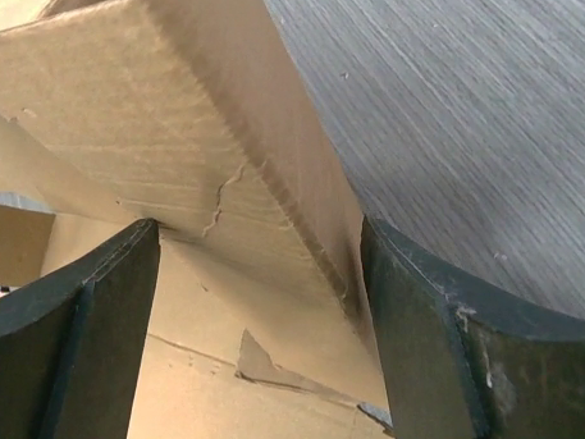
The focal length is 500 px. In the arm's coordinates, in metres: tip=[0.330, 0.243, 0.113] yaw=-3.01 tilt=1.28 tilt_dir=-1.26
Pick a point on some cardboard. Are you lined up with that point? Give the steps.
Cardboard: pixel (92, 64)
Going straight down, the gripper lands at: (255, 225)
Gap right in the image ≈ 0.013 m (measured parallel to the ground, though from here the point appears left of the landing spot)
Gap up in the image ≈ 0.010 m
Image right, in the arm's axes = (cos(yaw), sin(yaw)) = (cos(-3.01), sin(-3.01)) = (-0.991, -0.131)
Image up, in the arm's axes = (-sin(yaw), cos(yaw)) = (0.131, -0.991)
Move = gap right × image right + gap up × image up = 0.013 × (-0.991, -0.131) + 0.010 × (0.131, -0.991) = (-0.012, -0.012) m
Target = tip + move = (0.330, 0.243) + (-0.012, -0.012) = (0.318, 0.231) m
Distance to move = √((-0.012)² + (-0.012)²) = 0.017 m
Lined up (within 0.02 m)? 0.017 < 0.02, so yes
